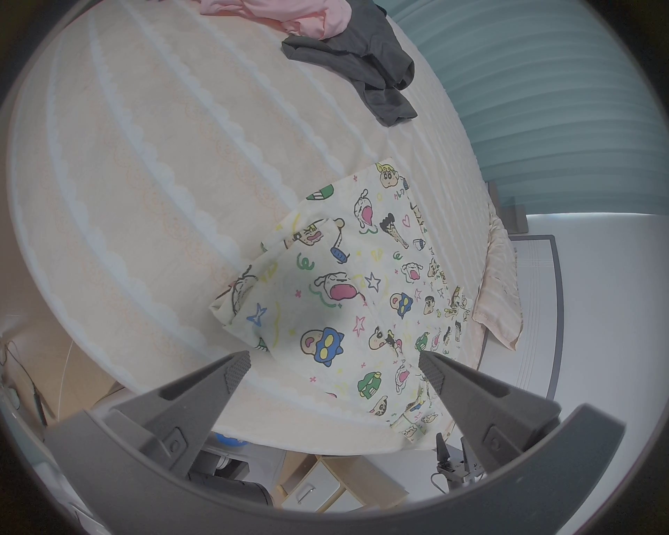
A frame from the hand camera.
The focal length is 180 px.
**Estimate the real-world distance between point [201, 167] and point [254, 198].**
roughly 2.2 inches

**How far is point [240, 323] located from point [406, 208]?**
roughly 11.6 inches

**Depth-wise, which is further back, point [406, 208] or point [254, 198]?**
point [406, 208]

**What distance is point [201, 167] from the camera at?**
roughly 4.8 inches

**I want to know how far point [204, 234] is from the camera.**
roughly 5.0 inches

